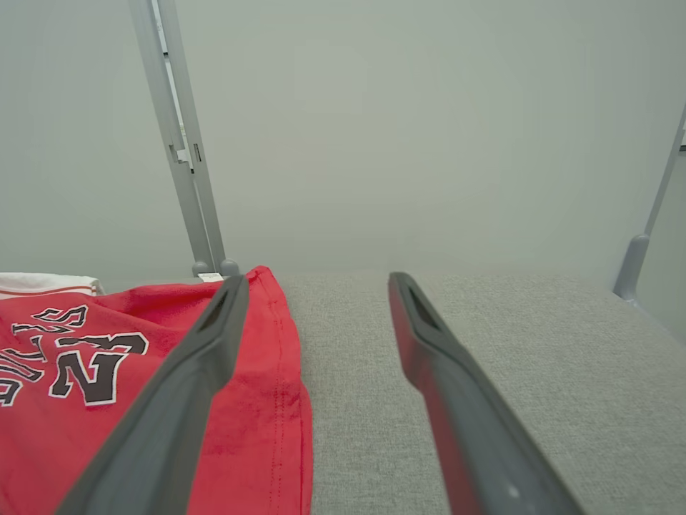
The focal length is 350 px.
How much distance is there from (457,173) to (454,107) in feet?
0.42

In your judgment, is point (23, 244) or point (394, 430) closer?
point (394, 430)

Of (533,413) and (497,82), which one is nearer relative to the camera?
(533,413)

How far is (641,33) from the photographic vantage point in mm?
656

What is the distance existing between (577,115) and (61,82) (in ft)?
3.26

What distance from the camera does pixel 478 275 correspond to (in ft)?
1.47

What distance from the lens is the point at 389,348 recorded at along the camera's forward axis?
0.32 meters

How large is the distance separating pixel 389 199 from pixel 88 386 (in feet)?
2.04

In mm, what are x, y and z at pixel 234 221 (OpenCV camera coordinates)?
(-239, -79, 754)

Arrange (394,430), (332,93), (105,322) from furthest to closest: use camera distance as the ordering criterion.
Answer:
1. (332,93)
2. (105,322)
3. (394,430)

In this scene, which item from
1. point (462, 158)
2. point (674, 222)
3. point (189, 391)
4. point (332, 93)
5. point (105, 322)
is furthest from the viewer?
point (674, 222)

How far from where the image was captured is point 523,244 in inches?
32.31

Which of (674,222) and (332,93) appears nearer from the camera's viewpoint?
(332,93)

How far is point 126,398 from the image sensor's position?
0.24 metres

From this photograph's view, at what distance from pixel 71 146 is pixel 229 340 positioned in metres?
0.82

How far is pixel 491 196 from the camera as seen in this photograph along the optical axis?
0.77 meters

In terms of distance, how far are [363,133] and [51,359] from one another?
605mm

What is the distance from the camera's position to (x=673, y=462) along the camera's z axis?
0.752 feet

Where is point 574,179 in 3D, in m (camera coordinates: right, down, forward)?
(0.473, -0.161, 0.764)

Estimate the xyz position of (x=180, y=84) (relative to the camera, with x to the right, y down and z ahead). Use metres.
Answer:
(-0.305, -0.328, 0.629)

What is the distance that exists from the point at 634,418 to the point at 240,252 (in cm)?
69.8

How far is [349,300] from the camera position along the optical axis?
397 mm

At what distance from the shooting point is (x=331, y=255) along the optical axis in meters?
0.80
